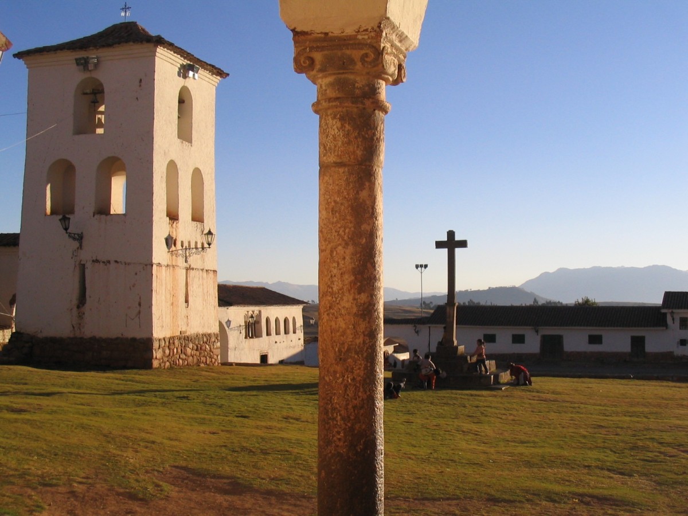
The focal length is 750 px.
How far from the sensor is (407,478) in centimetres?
793

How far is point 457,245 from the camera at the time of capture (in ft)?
62.2

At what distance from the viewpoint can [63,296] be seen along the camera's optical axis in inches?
718

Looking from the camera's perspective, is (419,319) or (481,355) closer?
(481,355)

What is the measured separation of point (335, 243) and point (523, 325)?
31688mm

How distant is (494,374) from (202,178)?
9126 millimetres

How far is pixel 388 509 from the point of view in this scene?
22.1 feet

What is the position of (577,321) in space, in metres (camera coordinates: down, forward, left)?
(2.91, 34.66, -10.74)

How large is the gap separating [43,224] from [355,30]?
51.9 feet

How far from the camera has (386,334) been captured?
3794 cm

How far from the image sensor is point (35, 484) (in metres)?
6.76

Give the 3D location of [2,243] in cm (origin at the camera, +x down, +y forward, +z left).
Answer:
(-42, 2152, 975)

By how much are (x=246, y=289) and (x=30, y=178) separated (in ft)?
56.0

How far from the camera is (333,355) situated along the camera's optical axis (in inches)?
178

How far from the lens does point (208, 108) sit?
20500 mm

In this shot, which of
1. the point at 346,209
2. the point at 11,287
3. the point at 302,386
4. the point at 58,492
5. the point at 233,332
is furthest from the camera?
the point at 233,332

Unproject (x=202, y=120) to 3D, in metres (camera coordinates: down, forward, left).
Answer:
(-3.69, 20.23, 3.81)

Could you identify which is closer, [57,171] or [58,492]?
[58,492]

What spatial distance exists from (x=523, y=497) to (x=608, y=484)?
1.27 meters

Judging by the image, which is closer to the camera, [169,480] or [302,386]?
[169,480]

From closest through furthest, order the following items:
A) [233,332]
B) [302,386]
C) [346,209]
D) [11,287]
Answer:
[346,209] → [302,386] → [11,287] → [233,332]

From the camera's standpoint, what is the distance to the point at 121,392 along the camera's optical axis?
13.6 m

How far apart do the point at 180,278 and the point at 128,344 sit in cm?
219
